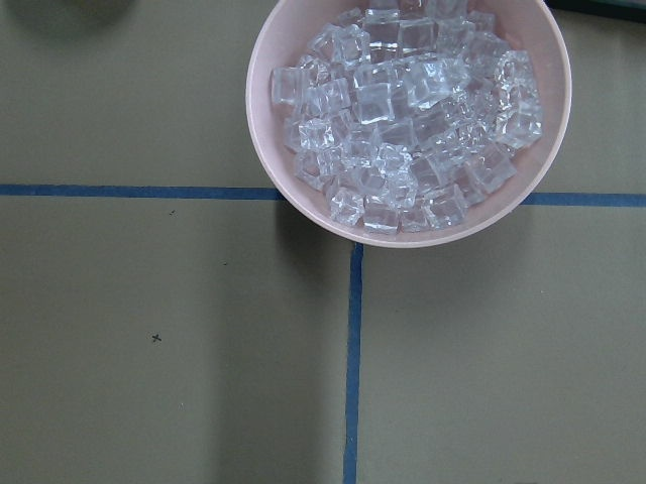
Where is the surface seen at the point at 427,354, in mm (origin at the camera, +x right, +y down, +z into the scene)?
(83, 92, 377)

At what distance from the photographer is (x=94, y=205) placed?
1.354 ft

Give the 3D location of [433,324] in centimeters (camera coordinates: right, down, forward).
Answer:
(8.8, 6.8, 37.8)

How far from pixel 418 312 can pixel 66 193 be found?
1.066ft

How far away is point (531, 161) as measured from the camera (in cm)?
30.8

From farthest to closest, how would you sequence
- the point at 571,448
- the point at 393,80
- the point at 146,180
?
the point at 146,180 → the point at 571,448 → the point at 393,80

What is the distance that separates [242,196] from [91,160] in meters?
0.142

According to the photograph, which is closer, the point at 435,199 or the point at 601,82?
the point at 435,199

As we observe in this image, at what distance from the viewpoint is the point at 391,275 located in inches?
15.12

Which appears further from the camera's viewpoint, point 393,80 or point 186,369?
point 186,369

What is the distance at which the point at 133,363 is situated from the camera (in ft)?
1.306

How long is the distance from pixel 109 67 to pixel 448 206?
12.81 inches

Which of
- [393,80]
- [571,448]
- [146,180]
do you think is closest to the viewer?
[393,80]

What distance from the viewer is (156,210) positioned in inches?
16.03

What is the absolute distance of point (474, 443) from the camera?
36.8 cm

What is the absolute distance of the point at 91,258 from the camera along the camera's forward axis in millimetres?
409

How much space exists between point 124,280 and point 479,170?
304mm

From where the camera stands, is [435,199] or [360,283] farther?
[360,283]

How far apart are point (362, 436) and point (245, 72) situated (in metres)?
0.323

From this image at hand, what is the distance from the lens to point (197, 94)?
0.412 m

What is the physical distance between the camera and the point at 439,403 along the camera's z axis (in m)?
0.373

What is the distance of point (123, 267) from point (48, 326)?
0.276ft

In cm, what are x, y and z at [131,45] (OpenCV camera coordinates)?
(-17.4, -17.6, 42.1)
